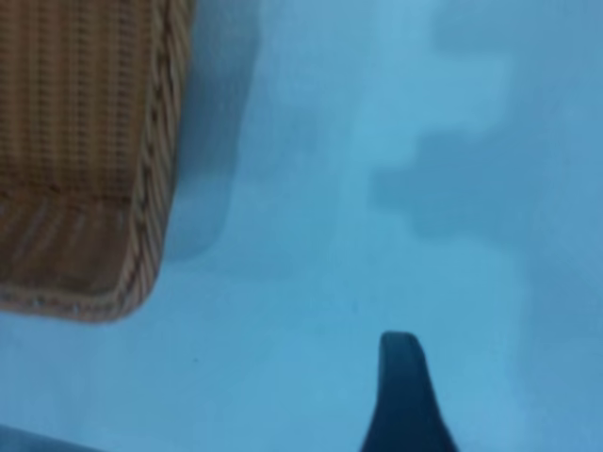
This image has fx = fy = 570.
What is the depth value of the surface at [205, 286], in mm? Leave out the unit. 350
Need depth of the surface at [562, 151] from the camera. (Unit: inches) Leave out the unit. 11.6
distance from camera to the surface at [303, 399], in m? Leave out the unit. 0.360
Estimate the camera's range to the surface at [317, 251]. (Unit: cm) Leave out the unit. 33.2
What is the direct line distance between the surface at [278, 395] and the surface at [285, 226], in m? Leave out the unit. 0.111
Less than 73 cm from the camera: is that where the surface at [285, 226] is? yep
